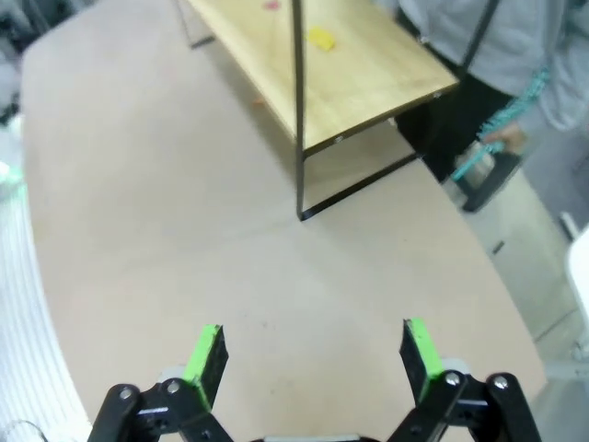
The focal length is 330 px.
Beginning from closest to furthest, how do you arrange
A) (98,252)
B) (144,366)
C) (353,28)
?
(353,28), (144,366), (98,252)

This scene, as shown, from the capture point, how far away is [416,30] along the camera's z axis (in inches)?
22.29

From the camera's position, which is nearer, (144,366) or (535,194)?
(144,366)

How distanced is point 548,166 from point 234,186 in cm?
182.3

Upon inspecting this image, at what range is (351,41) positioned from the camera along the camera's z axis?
12.96 inches

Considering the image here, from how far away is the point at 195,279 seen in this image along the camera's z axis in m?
0.409

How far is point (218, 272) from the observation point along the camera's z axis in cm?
41.2

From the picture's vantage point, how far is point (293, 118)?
29.0 cm

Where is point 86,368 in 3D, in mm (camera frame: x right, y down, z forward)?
(-286, 194, 368)

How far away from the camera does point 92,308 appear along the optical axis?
0.396 meters

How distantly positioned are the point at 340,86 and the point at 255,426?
39.1cm

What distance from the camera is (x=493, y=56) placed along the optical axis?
17.92 inches

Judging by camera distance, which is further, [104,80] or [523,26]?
[104,80]

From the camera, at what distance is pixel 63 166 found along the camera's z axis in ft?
1.544

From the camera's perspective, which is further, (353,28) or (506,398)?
(353,28)

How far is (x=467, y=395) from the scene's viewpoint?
0.282 ft

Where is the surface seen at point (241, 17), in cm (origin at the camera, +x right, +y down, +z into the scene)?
(-6.3, -25.6, 34.6)

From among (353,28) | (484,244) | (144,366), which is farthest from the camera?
(484,244)

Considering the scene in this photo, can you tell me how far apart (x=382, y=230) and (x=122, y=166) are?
1.301 feet

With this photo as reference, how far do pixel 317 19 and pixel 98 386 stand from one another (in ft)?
1.794

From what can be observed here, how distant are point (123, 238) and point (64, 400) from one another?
371mm

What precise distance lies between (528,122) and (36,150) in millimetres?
948

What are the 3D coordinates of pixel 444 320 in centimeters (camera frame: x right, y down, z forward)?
(19.3, 11.9, 38.6)
